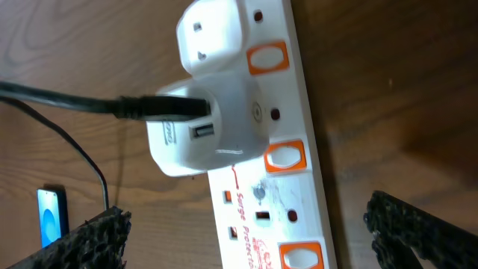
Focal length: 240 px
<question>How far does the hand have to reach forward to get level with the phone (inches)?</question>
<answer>7 inches.</answer>
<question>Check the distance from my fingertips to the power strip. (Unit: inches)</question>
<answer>2 inches.</answer>
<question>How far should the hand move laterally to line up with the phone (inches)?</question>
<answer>Left by 10 inches.</answer>
